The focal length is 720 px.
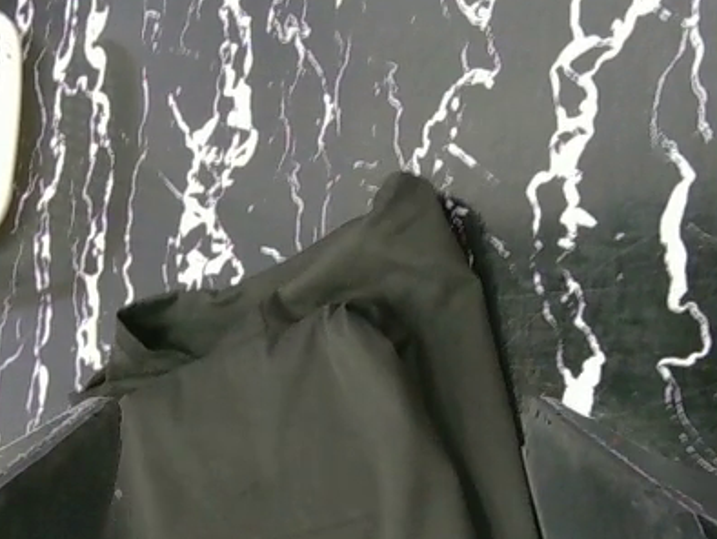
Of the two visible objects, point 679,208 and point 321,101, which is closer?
point 679,208

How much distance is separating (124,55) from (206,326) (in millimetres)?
225

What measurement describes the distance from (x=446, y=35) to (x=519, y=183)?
3.36 inches

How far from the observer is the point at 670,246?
0.270 m

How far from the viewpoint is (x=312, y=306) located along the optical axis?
1.069 ft

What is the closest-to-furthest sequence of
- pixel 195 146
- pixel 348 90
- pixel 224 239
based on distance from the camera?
pixel 348 90, pixel 224 239, pixel 195 146

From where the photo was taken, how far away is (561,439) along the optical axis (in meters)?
0.126

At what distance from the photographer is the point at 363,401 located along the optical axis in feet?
0.951

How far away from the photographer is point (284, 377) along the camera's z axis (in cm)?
31.6

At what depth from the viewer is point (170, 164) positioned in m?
0.445

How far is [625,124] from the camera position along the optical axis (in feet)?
0.948

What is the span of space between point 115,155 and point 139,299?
107 millimetres

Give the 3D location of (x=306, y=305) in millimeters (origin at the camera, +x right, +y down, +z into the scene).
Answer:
(-24, 17, 329)

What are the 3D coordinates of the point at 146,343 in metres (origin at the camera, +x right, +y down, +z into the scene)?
(-0.120, 0.042, 0.395)

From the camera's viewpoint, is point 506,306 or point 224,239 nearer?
point 506,306

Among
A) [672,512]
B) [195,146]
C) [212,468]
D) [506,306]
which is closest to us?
[672,512]

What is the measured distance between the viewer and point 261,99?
0.409m

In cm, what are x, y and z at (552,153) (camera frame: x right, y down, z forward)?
(8.0, -4.8, 30.4)

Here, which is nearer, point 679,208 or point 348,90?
point 679,208

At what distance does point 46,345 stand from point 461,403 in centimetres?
32.6

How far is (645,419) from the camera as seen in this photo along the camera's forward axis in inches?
10.35

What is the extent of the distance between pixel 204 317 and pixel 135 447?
0.077m

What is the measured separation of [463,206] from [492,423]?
97 millimetres
